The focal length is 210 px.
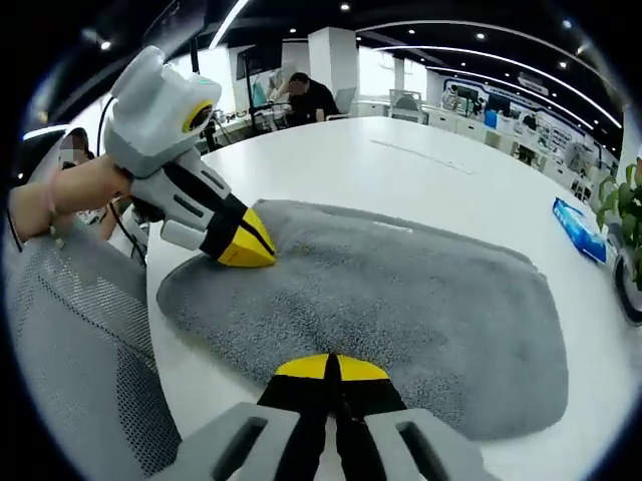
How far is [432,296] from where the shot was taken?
0.141 metres

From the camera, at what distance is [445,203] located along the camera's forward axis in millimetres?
259

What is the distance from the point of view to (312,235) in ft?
0.612

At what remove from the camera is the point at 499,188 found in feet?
1.030

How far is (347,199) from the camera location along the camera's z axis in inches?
10.64

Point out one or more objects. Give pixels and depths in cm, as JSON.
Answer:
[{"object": "grey towel", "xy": [401, 301], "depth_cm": 13.8}]

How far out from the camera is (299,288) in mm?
143

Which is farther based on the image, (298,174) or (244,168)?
(244,168)

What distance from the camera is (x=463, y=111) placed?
11.978ft

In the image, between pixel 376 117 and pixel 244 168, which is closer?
pixel 244 168

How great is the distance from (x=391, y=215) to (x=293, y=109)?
2130 mm

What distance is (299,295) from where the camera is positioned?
0.138 m

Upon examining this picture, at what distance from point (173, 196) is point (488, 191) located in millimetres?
449

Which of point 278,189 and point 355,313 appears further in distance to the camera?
point 278,189

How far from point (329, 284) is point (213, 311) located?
0.293 feet

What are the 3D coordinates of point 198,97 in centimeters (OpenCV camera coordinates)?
(-7.9, -9.6, 8.2)

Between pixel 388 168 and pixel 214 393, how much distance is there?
40.1 centimetres

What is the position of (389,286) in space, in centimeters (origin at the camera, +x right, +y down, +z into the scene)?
(4.3, 2.2, 14.7)
